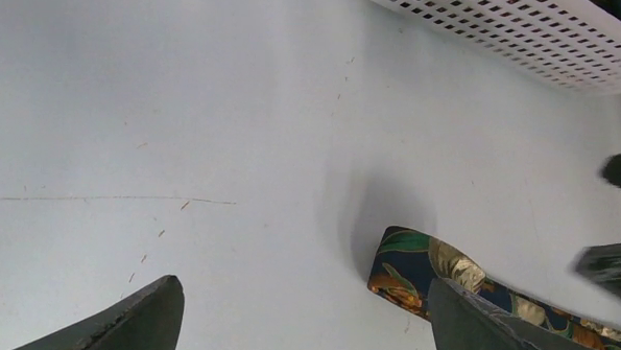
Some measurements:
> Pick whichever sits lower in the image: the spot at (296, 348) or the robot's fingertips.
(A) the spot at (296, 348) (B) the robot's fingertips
A
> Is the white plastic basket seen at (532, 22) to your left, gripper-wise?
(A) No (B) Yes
A
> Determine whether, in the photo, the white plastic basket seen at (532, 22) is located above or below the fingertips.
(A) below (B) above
B
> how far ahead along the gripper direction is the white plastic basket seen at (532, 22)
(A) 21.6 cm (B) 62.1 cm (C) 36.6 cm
A
